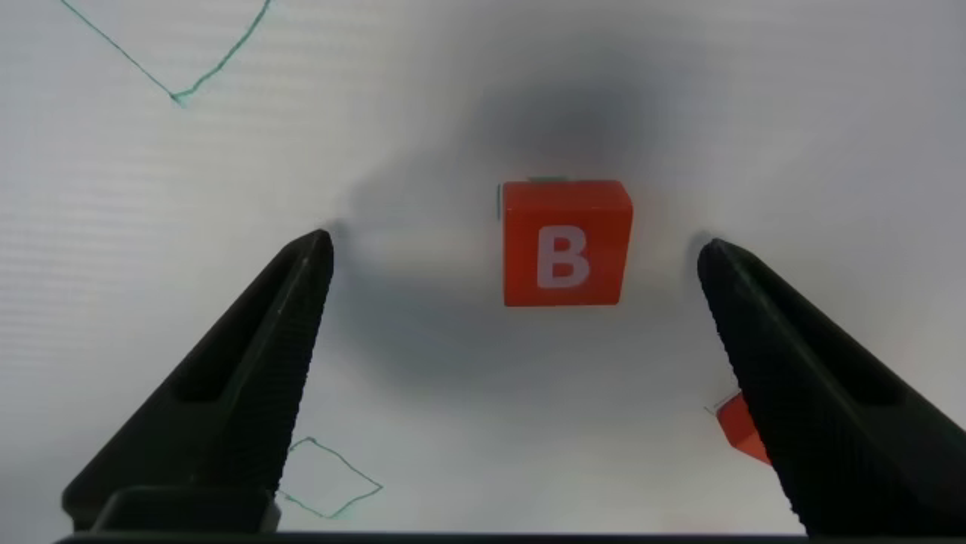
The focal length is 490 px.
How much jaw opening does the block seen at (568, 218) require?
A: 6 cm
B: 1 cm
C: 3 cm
C
